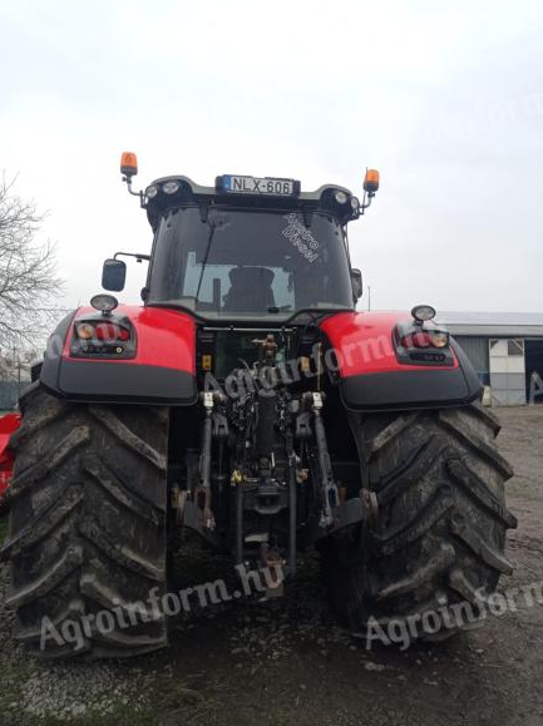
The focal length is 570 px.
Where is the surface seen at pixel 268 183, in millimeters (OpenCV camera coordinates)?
(-16, -1149, 3620)

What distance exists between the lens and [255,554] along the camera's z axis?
2.72 m

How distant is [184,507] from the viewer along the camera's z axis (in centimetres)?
242

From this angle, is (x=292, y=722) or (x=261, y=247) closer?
(x=292, y=722)

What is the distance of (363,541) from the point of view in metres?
2.66

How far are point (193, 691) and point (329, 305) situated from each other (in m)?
2.28

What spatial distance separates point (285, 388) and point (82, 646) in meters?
1.53

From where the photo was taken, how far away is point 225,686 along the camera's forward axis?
2.46m

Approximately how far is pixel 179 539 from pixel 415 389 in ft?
4.43

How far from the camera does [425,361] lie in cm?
267

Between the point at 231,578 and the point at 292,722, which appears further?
the point at 231,578

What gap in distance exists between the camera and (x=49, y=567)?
226cm

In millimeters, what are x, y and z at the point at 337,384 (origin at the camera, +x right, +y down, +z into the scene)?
(331, 106, 2821)

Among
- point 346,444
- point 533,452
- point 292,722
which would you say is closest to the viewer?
point 292,722

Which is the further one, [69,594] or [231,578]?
[231,578]

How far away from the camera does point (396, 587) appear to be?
8.00 ft

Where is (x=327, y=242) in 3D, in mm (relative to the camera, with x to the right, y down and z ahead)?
(378, -809, 3795)

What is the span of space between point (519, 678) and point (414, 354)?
153 centimetres

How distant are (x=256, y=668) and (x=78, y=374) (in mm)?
1576

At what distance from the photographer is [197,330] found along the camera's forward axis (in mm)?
3222

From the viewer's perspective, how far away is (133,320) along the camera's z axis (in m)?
2.76

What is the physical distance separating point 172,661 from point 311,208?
109 inches

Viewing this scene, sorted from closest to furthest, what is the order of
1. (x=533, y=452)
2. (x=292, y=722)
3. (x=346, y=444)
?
(x=292, y=722) → (x=346, y=444) → (x=533, y=452)
